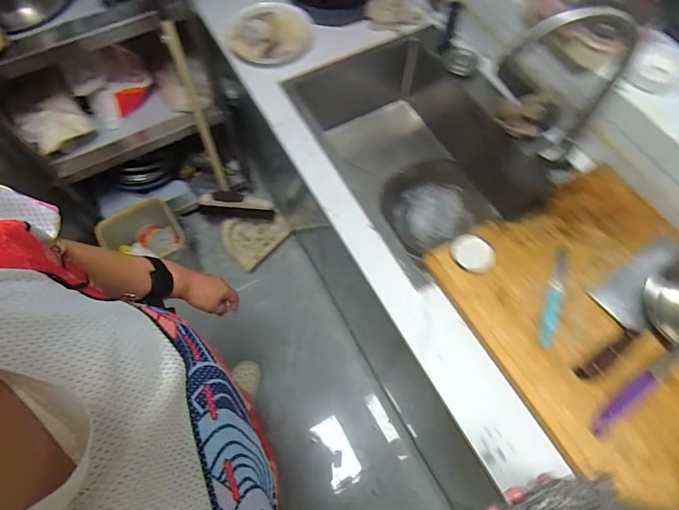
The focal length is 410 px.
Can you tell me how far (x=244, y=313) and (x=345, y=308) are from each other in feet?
1.274

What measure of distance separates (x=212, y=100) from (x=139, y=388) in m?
1.245

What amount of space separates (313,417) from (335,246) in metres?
0.605

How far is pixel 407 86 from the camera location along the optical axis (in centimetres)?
113.2

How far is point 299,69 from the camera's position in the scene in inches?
38.09

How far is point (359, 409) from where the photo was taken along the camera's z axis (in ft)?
4.499

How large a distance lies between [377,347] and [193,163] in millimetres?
968

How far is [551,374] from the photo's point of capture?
2.082ft

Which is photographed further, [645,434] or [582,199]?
[582,199]

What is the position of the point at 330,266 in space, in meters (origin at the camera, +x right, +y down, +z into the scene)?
(-0.032, 0.045, 1.554)

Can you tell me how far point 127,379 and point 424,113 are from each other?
1.074m

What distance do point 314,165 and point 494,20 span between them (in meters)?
0.561

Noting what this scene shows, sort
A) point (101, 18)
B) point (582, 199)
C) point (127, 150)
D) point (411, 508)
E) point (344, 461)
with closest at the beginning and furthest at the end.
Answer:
point (582, 199)
point (101, 18)
point (411, 508)
point (127, 150)
point (344, 461)

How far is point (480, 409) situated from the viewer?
0.644m

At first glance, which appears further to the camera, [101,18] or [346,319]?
[346,319]

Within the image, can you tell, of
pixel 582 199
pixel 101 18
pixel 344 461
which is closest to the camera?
pixel 582 199

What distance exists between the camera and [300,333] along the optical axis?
151.5 centimetres

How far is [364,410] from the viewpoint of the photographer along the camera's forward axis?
1364mm

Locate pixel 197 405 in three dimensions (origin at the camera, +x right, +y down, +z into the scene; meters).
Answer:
(-0.094, 0.099, 0.272)

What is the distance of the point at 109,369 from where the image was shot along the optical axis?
244 millimetres

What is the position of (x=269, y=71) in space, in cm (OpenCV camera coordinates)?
(-16.1, -42.3, 95.6)

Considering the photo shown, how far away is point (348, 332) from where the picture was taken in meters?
1.470

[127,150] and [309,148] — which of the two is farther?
[127,150]
